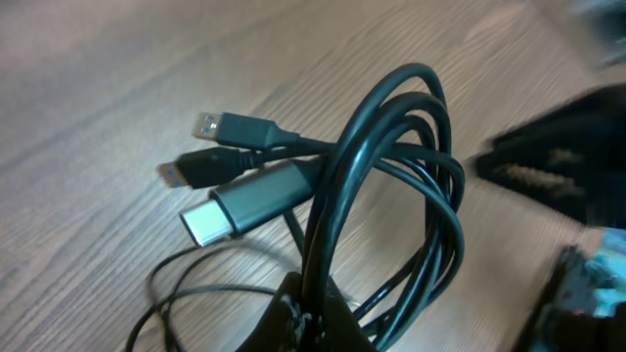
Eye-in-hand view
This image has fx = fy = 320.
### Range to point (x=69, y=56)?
approximately 35.9 cm

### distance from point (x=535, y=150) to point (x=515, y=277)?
approximately 37.2 cm

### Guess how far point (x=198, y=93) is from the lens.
approximately 39.4 cm

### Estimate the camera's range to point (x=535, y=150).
approximately 18.7 cm

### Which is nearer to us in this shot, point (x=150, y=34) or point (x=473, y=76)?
point (x=150, y=34)

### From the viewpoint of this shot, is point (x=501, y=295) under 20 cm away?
no

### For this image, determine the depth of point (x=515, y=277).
approximately 47.3 cm

